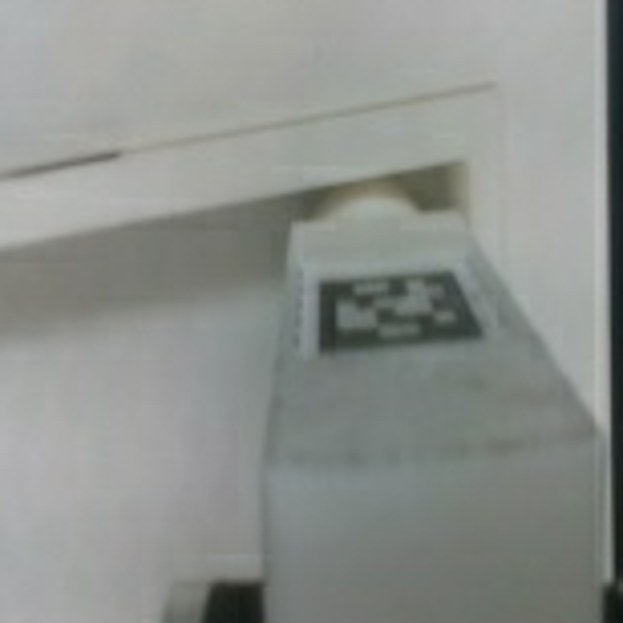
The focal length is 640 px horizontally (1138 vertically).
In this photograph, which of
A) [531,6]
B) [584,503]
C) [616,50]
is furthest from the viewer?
[616,50]

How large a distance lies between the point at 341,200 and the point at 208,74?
0.03 m

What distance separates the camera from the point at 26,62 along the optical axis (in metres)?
0.11

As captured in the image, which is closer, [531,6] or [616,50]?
[531,6]

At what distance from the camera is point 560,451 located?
0.06 m

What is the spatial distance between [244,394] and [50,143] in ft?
0.17

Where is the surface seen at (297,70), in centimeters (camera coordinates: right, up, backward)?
(-0.2, 2.4, -11.2)

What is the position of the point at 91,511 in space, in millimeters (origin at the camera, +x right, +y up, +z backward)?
(-50, -26, -154)

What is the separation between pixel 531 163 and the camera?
0.371 ft

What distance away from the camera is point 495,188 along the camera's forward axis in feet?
0.37

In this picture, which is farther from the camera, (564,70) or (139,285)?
(139,285)

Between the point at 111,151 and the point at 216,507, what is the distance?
57 mm

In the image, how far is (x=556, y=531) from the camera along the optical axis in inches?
2.37

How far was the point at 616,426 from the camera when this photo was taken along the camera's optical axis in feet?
0.49

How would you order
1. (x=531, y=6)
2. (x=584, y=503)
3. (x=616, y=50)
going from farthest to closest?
(x=616, y=50), (x=531, y=6), (x=584, y=503)

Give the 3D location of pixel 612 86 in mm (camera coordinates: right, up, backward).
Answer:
(68, 29, -138)

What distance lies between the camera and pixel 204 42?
113 millimetres

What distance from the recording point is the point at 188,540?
6.05 inches

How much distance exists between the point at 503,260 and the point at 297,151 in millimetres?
40

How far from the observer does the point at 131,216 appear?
0.12 metres

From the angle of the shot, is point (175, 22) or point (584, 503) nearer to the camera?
point (584, 503)
